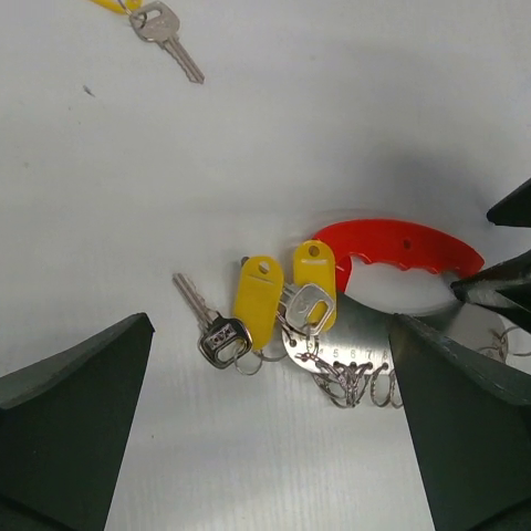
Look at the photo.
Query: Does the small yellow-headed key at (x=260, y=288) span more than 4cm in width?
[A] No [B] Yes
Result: [A]
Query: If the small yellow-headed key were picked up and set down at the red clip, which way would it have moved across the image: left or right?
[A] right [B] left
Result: [A]
